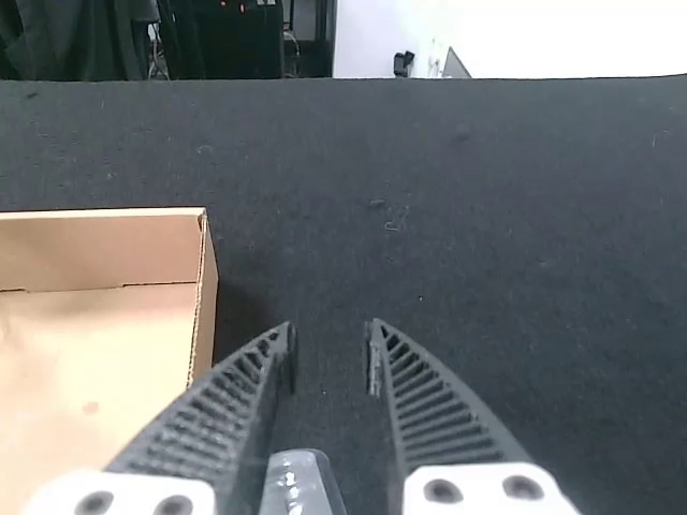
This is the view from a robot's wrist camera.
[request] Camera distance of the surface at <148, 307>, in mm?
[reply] I'd say 256 millimeters.
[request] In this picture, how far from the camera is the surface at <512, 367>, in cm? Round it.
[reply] Maybe 24 centimeters.
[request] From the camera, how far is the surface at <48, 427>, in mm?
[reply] That's 212 millimeters.
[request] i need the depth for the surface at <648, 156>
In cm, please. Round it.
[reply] Roughly 34 centimeters.
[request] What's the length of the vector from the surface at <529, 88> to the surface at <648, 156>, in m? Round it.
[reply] That's roughly 0.10 meters.
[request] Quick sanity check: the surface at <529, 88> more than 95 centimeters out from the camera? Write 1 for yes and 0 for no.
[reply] 0
